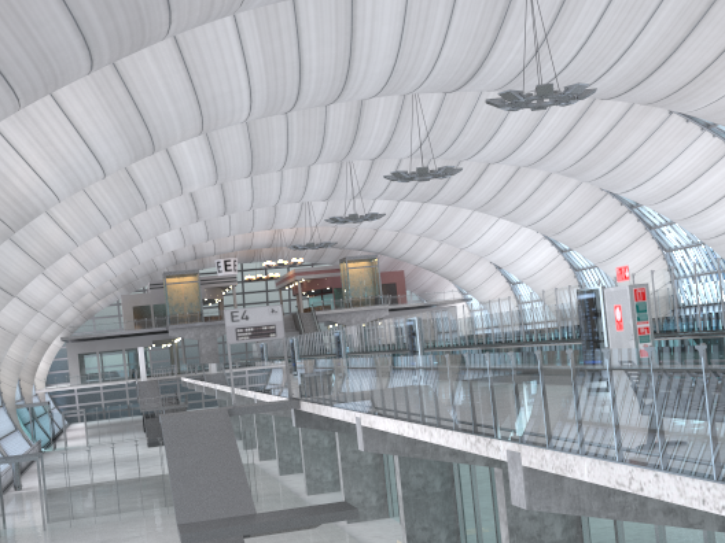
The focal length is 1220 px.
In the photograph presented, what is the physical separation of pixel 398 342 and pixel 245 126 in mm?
19089

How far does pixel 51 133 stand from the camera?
44130mm

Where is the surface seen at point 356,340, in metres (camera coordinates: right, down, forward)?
(-0.26, 3.28, 57.63)

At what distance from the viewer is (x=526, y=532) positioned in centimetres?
2412

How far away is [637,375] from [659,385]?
0.44 metres

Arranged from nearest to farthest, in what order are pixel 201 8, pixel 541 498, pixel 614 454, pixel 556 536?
pixel 614 454 → pixel 541 498 → pixel 556 536 → pixel 201 8

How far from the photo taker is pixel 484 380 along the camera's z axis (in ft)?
49.3

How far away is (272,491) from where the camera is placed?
5552 centimetres

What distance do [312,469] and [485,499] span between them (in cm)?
2284

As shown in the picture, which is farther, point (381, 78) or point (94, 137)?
point (381, 78)

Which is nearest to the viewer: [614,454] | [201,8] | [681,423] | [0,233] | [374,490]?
[681,423]

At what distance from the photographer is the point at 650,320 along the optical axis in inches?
744

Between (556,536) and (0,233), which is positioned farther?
(0,233)

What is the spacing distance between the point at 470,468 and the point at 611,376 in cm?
2179

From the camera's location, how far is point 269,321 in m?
33.5

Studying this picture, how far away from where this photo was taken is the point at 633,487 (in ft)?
35.1

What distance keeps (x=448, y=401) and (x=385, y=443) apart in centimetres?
708

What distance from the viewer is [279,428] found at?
6328 cm

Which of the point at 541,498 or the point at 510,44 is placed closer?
the point at 541,498

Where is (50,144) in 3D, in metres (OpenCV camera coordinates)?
(-10.96, -4.46, 44.55)

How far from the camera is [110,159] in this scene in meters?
47.7

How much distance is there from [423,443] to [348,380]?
2.04m

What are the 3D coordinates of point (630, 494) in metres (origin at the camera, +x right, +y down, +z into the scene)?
(3.17, 2.64, 14.08)
